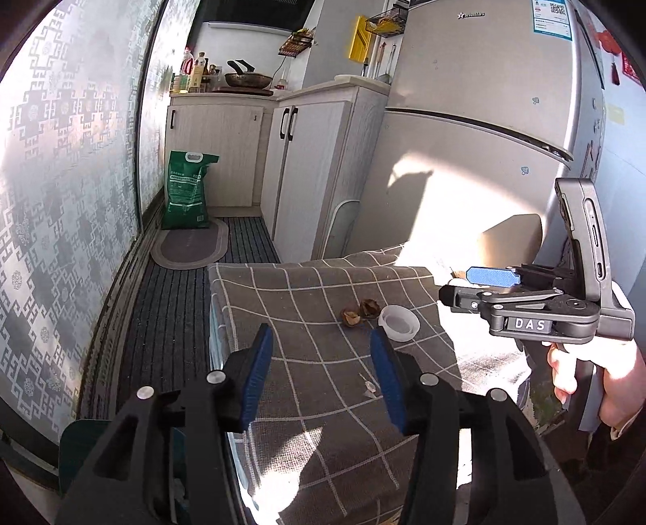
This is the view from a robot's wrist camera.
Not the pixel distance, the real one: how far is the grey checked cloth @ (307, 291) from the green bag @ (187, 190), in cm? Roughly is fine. Best guess: 118 cm.
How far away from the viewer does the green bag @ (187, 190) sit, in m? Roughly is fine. Roughly 1.11 m from the viewpoint.
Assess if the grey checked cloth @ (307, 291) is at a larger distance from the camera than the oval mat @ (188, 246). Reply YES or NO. NO.
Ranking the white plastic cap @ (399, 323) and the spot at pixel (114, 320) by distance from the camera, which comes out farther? the spot at pixel (114, 320)
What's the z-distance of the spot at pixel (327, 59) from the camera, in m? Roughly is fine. Maybe 1.04 m.
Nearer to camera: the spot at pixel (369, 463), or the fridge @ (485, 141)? The spot at pixel (369, 463) is closer to the camera.
